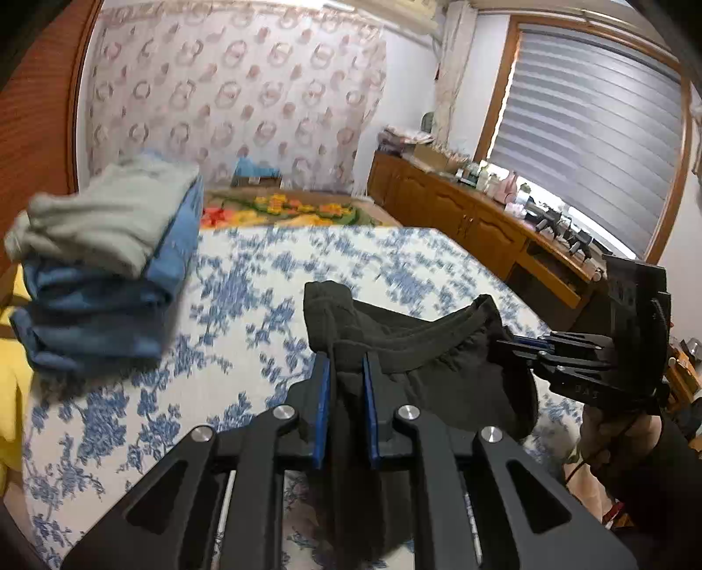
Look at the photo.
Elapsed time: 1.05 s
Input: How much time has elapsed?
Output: 1.05 s
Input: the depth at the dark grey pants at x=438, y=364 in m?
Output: 0.19
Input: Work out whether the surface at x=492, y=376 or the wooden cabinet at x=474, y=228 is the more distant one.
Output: wooden cabinet at x=474, y=228
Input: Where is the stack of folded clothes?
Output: On the blue-and-white floral cloth, at the left
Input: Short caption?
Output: Robot grippers handling dark clothing
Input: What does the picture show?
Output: Black robotic grippers hold a dark garment over a flower-patterned surface in a room with a stack of folded clothes and wooden furniture.
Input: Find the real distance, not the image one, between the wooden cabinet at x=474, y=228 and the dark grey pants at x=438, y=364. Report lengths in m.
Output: 1.45
